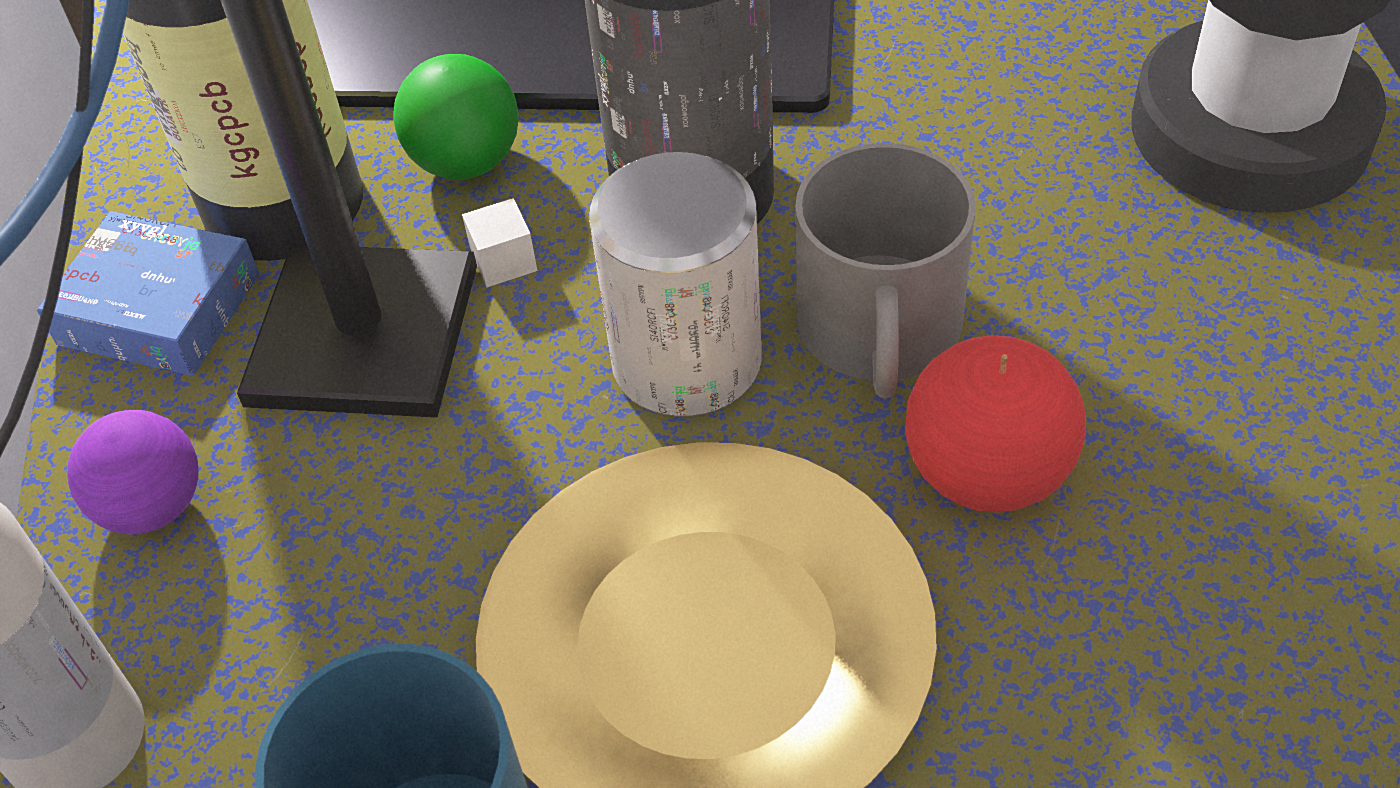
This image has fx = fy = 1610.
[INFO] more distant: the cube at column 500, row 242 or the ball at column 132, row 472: the cube
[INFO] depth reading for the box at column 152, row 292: 80 cm
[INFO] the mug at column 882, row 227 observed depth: 81 cm
